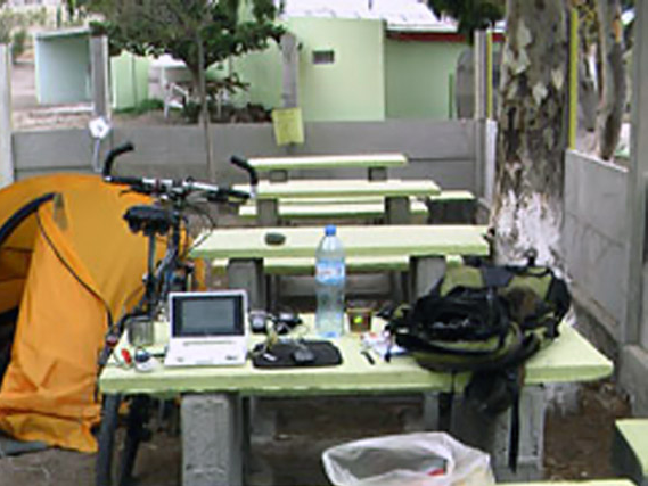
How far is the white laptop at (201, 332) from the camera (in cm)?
383.4
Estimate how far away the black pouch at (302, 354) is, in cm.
369.5
